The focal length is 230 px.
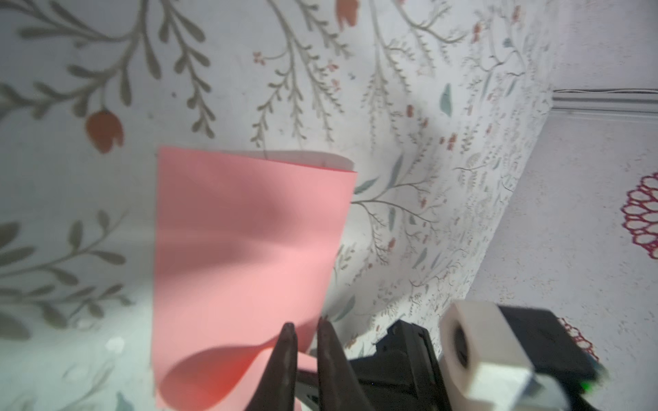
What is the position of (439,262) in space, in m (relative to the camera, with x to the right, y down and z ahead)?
(0.185, 0.079, 0.328)

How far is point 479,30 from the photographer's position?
186mm

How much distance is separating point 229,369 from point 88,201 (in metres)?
0.10

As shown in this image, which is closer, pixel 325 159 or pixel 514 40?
pixel 325 159

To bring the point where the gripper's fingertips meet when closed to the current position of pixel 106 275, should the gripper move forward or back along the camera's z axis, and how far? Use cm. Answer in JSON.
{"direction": "back", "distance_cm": 2.0}

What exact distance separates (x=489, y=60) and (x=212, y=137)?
270 millimetres

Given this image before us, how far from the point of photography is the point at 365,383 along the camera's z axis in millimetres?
148

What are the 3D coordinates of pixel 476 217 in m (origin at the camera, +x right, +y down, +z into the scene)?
(0.284, 0.022, 0.391)

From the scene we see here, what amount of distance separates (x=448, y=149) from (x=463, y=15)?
0.10 m

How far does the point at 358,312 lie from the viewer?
8.08 inches

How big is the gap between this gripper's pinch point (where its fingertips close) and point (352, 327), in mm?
131

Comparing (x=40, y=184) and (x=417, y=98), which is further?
(x=417, y=98)

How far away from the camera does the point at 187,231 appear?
0.09 meters

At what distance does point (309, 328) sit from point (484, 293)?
0.69 metres

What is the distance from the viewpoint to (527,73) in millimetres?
314

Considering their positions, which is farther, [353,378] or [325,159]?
[325,159]

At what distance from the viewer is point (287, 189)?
0.11 metres

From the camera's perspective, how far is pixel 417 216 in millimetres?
224

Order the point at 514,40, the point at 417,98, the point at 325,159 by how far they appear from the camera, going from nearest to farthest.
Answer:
the point at 325,159
the point at 417,98
the point at 514,40

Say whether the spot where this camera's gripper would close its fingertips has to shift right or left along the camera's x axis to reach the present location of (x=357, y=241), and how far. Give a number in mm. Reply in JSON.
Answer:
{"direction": "right", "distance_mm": 35}

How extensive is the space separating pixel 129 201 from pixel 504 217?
0.79m

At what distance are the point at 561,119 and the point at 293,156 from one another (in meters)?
0.78

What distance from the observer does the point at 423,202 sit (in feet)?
0.73

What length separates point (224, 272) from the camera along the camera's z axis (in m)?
0.10

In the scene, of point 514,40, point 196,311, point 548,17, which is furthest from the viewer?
point 548,17

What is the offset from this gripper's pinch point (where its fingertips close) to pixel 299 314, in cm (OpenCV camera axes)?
(-0.6, 1.5, 5.2)

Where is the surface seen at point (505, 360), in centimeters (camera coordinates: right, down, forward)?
(8.0, 6.0, 9.4)
